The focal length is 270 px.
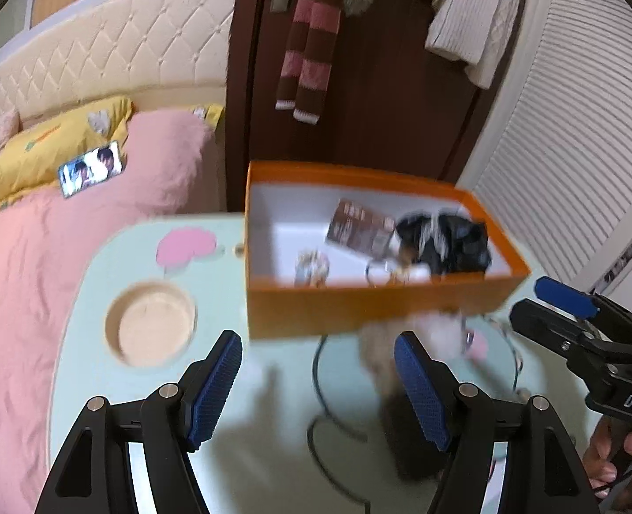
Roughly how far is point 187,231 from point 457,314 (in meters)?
0.248

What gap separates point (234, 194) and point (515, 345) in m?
0.899

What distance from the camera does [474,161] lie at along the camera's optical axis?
789mm

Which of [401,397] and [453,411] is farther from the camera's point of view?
[401,397]

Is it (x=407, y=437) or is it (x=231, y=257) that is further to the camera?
(x=231, y=257)

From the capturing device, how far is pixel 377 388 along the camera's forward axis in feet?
0.551

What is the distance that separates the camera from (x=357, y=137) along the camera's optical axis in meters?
0.773

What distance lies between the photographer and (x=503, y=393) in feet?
0.565

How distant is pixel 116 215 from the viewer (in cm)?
35.9

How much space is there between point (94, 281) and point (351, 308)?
22.0 centimetres

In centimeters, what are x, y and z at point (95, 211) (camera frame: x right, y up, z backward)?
(-40.6, 8.8, -37.1)

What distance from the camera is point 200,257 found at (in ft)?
0.732

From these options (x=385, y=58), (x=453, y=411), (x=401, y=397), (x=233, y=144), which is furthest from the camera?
(x=233, y=144)

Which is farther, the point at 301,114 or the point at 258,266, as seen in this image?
the point at 301,114

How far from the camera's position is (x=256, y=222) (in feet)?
0.837

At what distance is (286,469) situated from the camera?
121 millimetres

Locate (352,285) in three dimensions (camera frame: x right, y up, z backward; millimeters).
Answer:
(19, -15, -141)

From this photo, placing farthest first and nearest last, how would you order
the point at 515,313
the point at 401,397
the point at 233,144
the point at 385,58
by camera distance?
the point at 233,144
the point at 385,58
the point at 401,397
the point at 515,313

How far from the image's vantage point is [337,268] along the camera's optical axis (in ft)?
0.794

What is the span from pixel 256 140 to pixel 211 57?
30.3 centimetres

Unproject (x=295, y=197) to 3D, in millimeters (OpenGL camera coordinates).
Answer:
(-19, 54, -243)

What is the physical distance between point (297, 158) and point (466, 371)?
0.779 meters

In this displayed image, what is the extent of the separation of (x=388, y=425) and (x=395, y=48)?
810 mm
